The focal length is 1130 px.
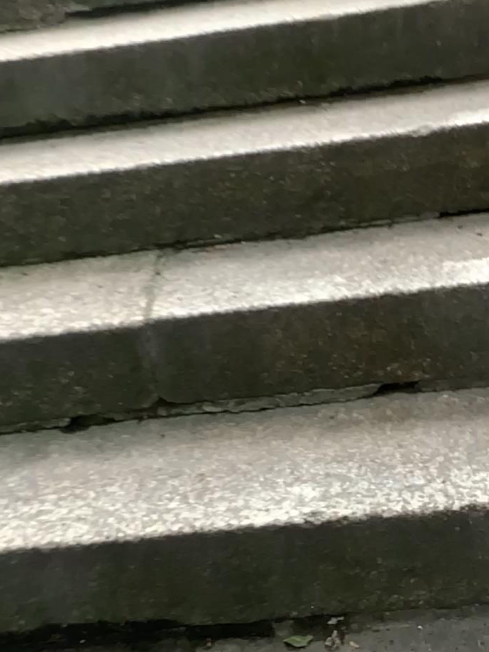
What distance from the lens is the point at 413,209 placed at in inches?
81.5

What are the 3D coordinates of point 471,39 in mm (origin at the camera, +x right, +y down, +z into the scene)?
(462, -581, 2280)

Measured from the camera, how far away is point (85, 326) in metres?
1.88

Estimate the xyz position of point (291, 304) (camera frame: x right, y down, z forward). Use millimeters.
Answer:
(77, -35, 1839)

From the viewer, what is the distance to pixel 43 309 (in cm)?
198

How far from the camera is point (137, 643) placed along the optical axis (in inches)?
65.8

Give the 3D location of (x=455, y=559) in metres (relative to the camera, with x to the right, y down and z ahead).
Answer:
(0.29, 0.32, 1.60)

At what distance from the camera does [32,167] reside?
2.19 m

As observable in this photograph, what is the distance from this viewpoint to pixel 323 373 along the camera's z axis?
185 cm

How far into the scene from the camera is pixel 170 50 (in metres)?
2.31

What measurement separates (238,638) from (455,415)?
1.58 feet

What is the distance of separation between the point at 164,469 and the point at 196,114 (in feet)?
2.76

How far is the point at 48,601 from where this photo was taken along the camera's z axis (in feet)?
5.38

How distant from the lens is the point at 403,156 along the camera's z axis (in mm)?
2046
